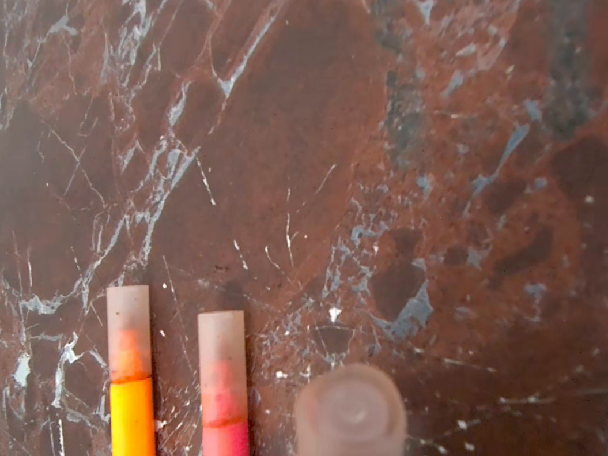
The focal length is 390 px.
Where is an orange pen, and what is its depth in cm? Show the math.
Pixel: (126, 301)
Opposite edges: (112, 444), (154, 442)
Span in the image = sqrt((154 - 112)^2 + (444 - 442)^2) = 42 px
Physical span ≈ 1.6 cm
Depth = focal length * physical span / span in the image = 390 * 1.6 / 42 = 14.9 cm
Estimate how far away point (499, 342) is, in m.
0.100
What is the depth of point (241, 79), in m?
0.144
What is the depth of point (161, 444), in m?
0.163
